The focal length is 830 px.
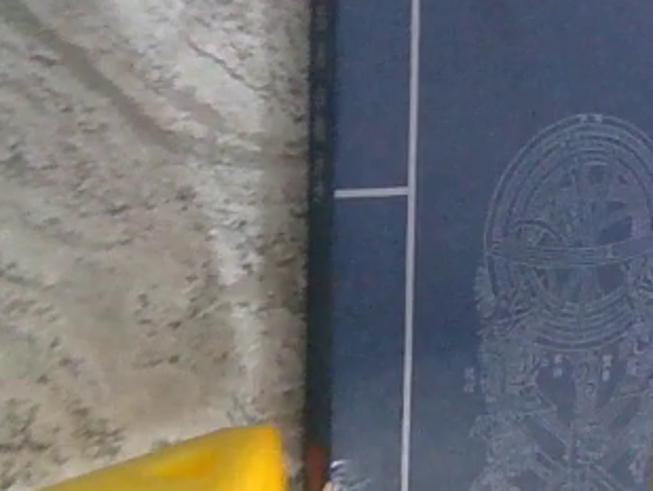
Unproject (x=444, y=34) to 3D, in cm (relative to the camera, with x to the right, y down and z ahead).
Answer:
(1.4, -2.4, 9.3)

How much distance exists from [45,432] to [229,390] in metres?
0.02

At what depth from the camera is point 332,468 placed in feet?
0.33

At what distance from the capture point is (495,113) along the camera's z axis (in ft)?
0.32

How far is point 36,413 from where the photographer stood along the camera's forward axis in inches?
3.72

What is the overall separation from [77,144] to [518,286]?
0.05 m

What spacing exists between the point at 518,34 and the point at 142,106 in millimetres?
44

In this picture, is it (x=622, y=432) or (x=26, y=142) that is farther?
(x=622, y=432)

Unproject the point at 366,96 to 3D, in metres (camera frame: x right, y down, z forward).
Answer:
(0.004, -0.017, 0.092)

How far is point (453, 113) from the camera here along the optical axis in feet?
0.31

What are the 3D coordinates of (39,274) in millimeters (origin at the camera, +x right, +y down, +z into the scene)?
(-29, 3, 92)

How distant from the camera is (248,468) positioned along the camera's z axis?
8.3 cm

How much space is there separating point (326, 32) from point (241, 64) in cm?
1.0

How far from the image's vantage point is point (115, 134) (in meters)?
0.09

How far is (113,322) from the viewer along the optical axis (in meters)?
0.10

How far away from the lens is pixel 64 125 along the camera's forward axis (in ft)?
0.29

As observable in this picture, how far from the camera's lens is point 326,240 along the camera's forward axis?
0.10 meters
